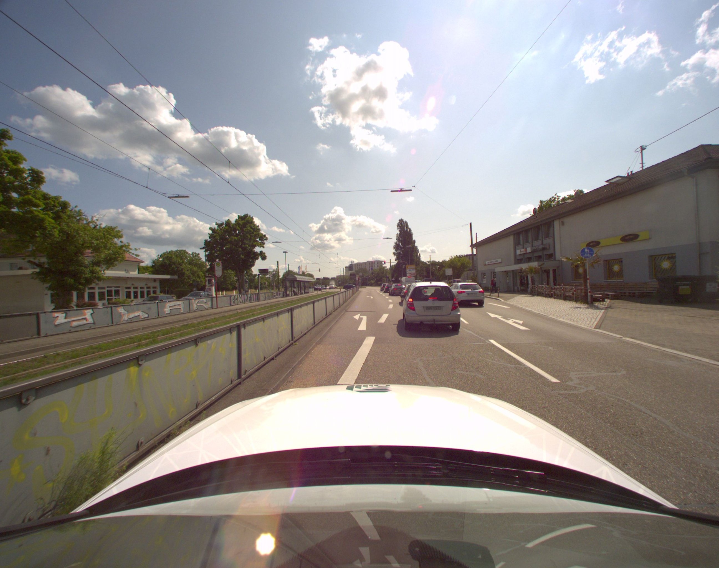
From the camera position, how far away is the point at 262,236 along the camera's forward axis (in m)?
45.8

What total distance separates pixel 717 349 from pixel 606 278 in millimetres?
17131

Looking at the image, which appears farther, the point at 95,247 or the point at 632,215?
the point at 95,247

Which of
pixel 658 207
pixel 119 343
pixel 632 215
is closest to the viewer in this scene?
pixel 119 343

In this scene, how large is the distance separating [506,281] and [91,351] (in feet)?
107

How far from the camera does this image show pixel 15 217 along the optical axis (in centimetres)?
1524

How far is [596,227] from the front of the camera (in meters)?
20.0

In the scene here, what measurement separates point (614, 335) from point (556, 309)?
6.49m

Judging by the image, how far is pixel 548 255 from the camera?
25595 mm

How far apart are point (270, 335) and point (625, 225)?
23.3 metres

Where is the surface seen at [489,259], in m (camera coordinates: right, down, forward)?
(17.27, -3.16, 37.11)

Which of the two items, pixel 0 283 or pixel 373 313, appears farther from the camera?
pixel 0 283

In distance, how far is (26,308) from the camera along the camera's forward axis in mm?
23490

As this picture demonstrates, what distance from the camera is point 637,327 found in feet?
26.5

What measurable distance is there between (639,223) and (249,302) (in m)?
30.6

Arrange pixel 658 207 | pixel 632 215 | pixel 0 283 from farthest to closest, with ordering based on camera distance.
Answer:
pixel 0 283
pixel 632 215
pixel 658 207

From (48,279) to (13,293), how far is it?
6.96 m

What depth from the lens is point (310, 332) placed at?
813 centimetres

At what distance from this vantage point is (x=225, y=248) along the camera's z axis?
38406mm

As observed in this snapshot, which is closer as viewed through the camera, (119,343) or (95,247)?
(119,343)

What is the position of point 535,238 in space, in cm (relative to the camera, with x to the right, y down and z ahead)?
(1729, -443, 2718)

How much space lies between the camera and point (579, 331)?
8092mm

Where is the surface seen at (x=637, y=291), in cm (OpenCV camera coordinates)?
(1534, 53, 1512)
